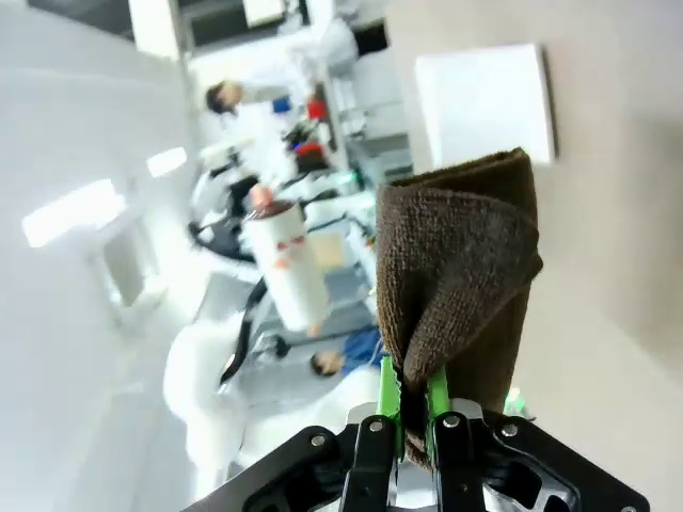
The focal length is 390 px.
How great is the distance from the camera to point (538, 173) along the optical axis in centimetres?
33.4

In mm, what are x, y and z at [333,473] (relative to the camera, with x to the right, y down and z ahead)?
(-1, 54, 93)

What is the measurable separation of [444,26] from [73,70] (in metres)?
2.867

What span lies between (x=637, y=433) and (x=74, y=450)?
214.9 cm

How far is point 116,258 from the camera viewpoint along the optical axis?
2458 mm

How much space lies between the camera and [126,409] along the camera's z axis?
2087 mm

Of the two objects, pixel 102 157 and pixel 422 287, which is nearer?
pixel 422 287

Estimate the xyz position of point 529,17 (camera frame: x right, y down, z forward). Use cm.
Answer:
(16.7, -21.5, 25.6)

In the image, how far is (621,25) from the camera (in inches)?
6.45

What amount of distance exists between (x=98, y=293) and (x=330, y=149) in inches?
66.12

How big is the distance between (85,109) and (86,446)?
226.6 centimetres

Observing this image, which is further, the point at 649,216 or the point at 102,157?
the point at 102,157

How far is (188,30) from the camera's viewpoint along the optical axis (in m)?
4.481

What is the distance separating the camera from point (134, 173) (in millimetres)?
2987

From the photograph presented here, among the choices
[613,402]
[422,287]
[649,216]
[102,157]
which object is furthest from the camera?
[102,157]

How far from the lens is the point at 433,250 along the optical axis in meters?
0.124

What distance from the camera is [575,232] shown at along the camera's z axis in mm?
297

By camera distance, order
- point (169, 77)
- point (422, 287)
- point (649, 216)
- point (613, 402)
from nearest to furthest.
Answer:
1. point (422, 287)
2. point (649, 216)
3. point (613, 402)
4. point (169, 77)

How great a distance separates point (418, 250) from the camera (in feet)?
0.412

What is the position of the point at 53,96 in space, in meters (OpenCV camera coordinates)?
(-1.819, -1.106, 1.867)

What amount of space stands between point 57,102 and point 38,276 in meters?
1.188

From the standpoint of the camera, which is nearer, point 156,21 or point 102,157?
point 102,157

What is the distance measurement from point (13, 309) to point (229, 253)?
1638 millimetres
